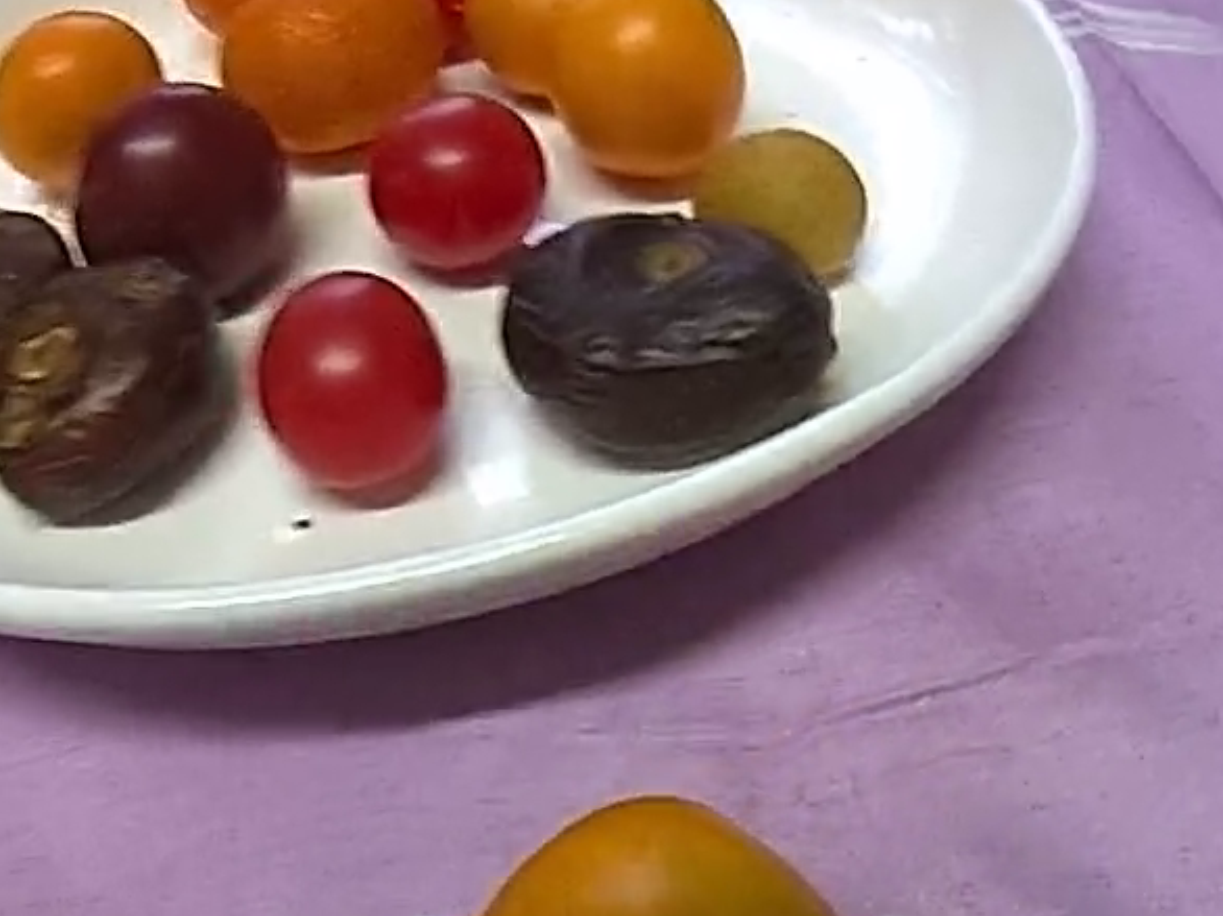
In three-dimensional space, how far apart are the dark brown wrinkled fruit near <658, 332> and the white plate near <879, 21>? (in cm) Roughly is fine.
13 cm
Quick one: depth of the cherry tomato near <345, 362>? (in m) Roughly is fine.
0.16 m
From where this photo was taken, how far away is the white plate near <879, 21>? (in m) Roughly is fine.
0.25 m
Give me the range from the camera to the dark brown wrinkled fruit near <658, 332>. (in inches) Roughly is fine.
7 in
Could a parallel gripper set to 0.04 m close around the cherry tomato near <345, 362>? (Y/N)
Y
